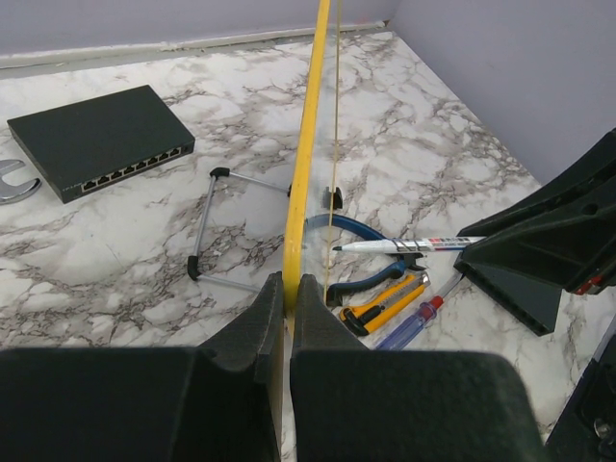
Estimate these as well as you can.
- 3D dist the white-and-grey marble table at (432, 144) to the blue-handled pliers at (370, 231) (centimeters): 27.6
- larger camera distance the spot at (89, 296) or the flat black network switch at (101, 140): flat black network switch at (101, 140)
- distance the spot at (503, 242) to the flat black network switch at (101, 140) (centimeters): 41.0
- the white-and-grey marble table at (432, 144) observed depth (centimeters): 67.4
